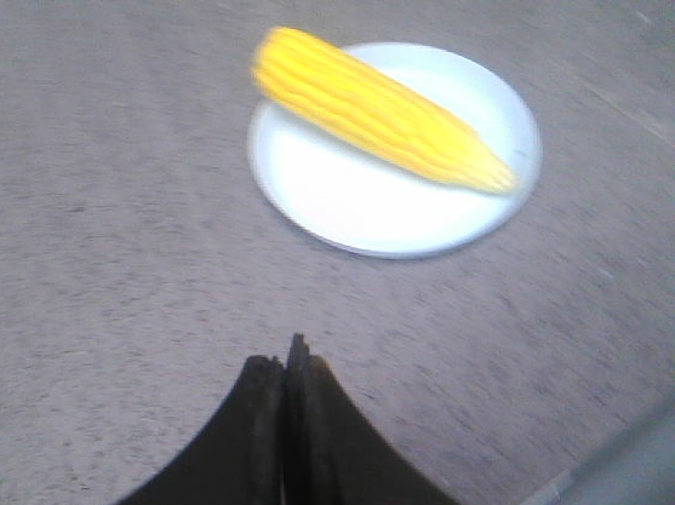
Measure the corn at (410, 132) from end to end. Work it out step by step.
Physical span ≈ 18.7 cm
Edge pixels: (258, 48), (512, 188)
Span in pixels = √((512 − 258)² + (188 − 48)²) = 290 px
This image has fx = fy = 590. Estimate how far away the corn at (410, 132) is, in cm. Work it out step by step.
Distance = focal length × physical span / span in pixels = 590 × 18.7 / 290 = 38.0 cm
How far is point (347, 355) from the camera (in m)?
0.332
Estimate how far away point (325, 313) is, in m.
0.348
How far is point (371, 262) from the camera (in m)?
0.364
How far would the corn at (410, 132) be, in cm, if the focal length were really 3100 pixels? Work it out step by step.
Distance = focal length × physical span / span in pixels = 3100 × 18.7 / 290 = 199.9 cm
